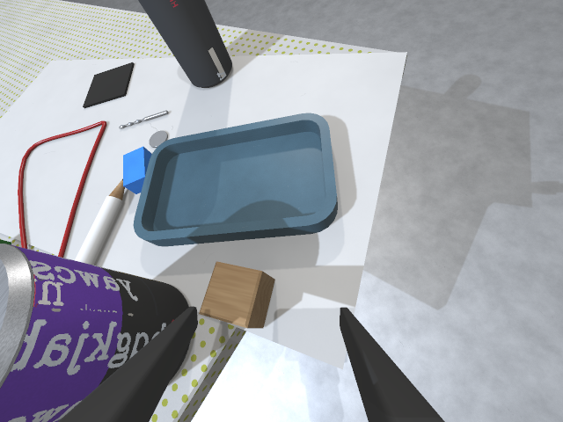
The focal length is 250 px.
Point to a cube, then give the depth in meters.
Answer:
[237,295], 0.147 meters

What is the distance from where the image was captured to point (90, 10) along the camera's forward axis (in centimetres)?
47.7

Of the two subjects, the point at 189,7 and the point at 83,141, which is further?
the point at 83,141

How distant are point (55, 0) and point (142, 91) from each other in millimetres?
497

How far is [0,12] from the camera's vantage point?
610 mm

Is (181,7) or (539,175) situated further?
(539,175)

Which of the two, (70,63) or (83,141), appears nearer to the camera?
(83,141)

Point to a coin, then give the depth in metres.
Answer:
(157, 138), 0.270 metres

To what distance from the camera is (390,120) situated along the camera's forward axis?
21.0cm

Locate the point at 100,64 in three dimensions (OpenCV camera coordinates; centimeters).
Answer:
(-26.8, -21.7, 37.4)

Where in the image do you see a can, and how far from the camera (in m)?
(70, 329), 0.098 m

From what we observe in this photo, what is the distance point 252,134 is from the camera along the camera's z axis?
226 mm

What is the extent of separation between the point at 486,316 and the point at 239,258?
2.670ft

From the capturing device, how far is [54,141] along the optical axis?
0.320 metres

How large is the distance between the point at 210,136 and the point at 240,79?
0.314ft

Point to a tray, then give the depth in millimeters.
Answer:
(240, 184), 217 millimeters

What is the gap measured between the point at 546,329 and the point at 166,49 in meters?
1.038

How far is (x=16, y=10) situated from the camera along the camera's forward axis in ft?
1.921

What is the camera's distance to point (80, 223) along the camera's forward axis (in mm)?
248

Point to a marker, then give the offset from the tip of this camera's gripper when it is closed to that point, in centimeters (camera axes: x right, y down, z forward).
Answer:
[101, 226], offset (-15.3, -4.1, 9.3)

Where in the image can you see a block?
(135, 169)

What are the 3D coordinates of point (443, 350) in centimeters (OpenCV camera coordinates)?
(43.9, 37.7, 68.3)

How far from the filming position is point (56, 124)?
1.098 ft
